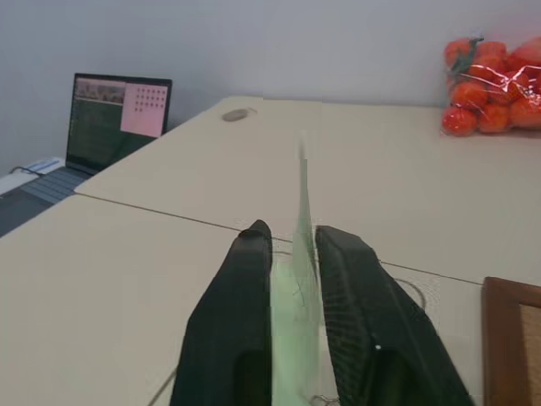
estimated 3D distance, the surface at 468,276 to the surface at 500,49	39cm
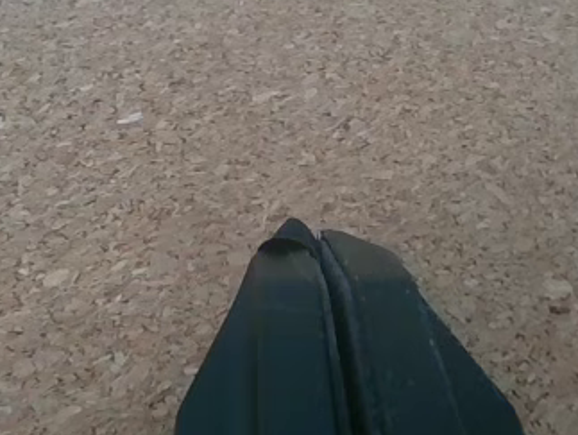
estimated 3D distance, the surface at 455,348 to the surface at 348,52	8cm
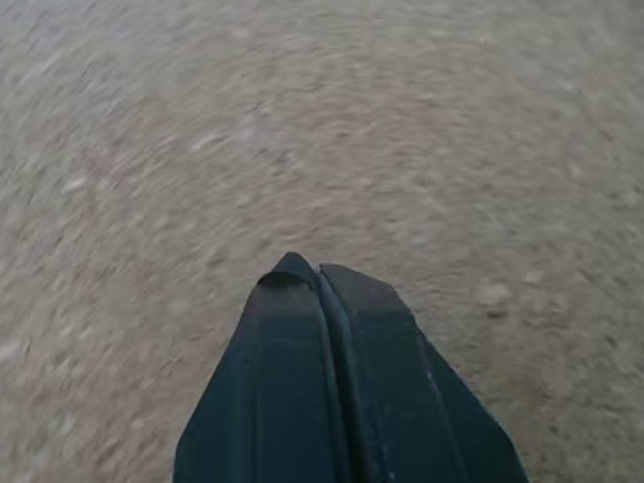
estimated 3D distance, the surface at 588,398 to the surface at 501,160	5cm
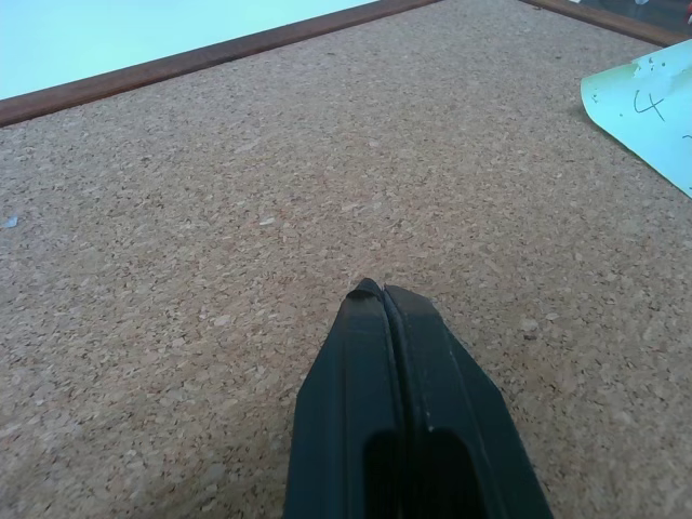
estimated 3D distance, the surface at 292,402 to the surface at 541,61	20cm
